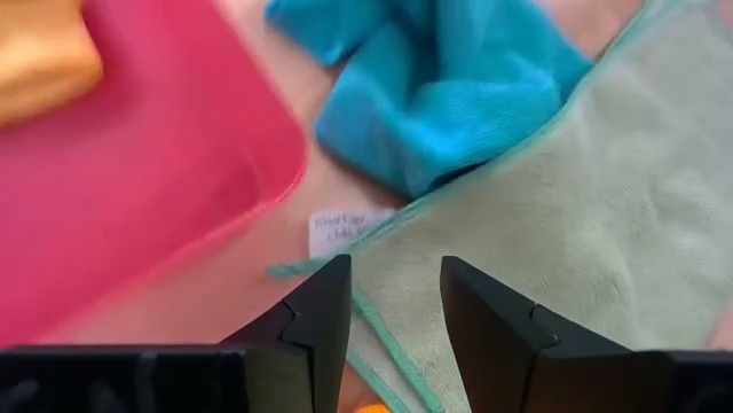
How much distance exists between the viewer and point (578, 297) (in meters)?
0.231

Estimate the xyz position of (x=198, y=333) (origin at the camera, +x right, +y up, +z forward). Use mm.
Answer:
(-76, -55, 164)

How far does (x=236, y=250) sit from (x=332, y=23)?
0.134 meters

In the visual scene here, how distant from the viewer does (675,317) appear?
25.0cm

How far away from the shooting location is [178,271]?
166 millimetres

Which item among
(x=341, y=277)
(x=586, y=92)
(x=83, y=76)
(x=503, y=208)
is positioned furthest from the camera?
(x=586, y=92)

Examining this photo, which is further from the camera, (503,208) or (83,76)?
(503,208)

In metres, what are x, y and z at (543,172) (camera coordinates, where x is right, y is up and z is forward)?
(0.114, 0.024, 0.241)

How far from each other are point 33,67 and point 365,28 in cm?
15.4

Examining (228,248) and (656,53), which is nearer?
(228,248)

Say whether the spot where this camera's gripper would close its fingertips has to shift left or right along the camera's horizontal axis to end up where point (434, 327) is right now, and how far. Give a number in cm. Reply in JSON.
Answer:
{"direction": "right", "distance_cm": 2.5}

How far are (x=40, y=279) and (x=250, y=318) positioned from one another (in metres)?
0.085

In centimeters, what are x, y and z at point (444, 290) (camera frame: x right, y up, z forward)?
(2.0, -2.2, 9.9)

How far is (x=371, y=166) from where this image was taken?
190 millimetres

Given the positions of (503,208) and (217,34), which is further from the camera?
(503,208)

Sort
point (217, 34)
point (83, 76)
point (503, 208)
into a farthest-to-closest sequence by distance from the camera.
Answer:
point (503, 208)
point (217, 34)
point (83, 76)

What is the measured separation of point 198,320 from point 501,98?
0.596 feet

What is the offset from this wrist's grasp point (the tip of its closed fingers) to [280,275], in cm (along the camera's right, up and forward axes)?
(-5.3, -1.3, 6.9)

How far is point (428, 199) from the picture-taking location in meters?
0.205

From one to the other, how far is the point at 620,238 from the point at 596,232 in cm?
2.1

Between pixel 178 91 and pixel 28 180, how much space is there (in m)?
0.073

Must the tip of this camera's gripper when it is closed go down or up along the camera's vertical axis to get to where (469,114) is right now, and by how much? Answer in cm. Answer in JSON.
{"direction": "up", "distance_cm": 6.6}

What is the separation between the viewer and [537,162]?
240 millimetres

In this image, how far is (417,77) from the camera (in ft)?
0.708

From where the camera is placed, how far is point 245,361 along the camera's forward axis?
0.113 ft

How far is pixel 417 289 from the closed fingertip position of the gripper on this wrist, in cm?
9.7

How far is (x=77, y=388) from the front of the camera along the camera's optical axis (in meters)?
0.034
